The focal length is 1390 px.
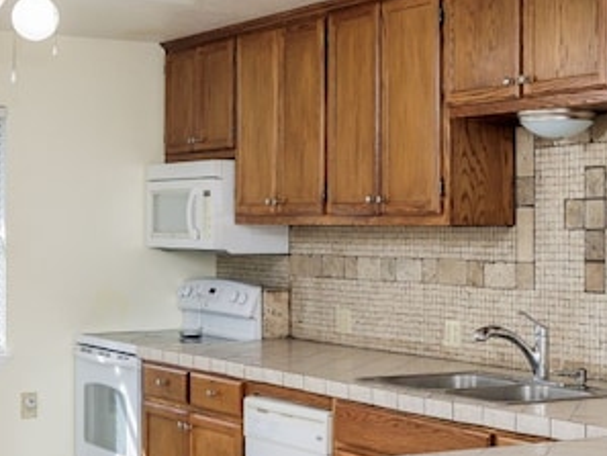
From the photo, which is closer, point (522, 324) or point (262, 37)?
point (522, 324)

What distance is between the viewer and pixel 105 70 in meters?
6.47

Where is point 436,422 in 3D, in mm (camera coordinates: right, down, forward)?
(386, 564, 4035)

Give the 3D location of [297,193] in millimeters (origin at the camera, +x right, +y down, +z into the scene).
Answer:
(-24, -140, 5596)

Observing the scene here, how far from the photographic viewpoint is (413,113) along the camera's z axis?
16.0ft

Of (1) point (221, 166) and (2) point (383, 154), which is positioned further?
(1) point (221, 166)

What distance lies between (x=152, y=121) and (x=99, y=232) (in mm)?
593

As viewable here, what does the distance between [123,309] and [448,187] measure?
7.49 feet

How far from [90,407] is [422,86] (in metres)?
2.34

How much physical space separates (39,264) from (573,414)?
3264 millimetres

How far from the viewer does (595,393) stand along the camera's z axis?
4190 mm

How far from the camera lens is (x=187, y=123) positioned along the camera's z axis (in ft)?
21.0

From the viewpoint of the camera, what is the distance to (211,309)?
20.6ft

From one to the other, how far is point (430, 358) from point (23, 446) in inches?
82.4

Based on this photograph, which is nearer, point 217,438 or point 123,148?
point 217,438

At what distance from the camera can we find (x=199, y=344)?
580cm

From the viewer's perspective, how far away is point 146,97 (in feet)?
21.7

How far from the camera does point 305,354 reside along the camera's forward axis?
211 inches

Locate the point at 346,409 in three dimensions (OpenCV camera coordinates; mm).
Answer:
(137, 580, 4437)

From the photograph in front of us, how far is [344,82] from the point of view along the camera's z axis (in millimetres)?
5286

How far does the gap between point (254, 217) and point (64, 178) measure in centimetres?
101
